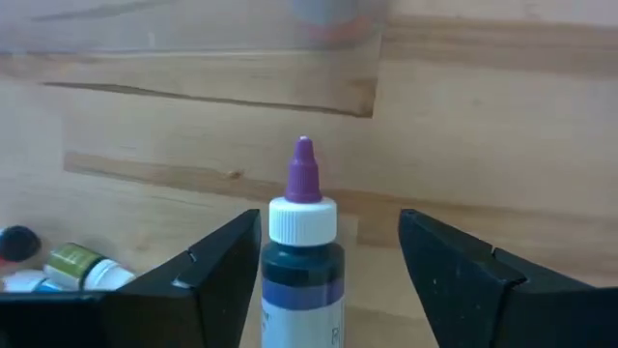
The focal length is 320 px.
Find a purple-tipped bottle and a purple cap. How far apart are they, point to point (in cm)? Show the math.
Purple-tipped bottle: pixel (303, 264), depth ≈ 11.0 cm
Purple cap: pixel (303, 192), depth ≈ 11.7 cm
Offset in the image plane ≈ 2.5 cm
Depth offset = 11.7 - 11.0 = 0.7 cm
Straight-line distance = √(offset in the image plane² + depth offset²) = √(2.5² + 0.7²) = 2.6 cm
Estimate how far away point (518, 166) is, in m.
0.13
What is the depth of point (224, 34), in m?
0.14
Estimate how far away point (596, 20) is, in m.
0.12
